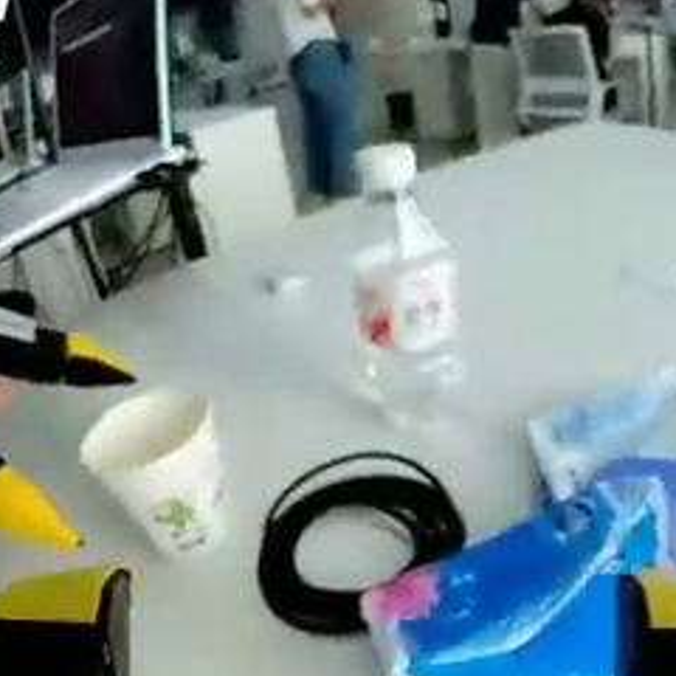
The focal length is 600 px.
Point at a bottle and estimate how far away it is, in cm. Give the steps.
Pixel: (404, 277)
Edge pixels: (357, 287), (455, 279)
Size in pixels = sqrt((455 - 357)**2 + (287 - 279)**2) = 98 px
True size ~ 5.7 cm
Distance = focal length * true size / size in pixels = 600 * 5.7 / 98 = 34.9 cm
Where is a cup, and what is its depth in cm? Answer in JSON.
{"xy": [173, 502], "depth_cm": 28.1}
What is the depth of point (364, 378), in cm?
44.8
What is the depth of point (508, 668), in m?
0.194
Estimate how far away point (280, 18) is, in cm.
283.6
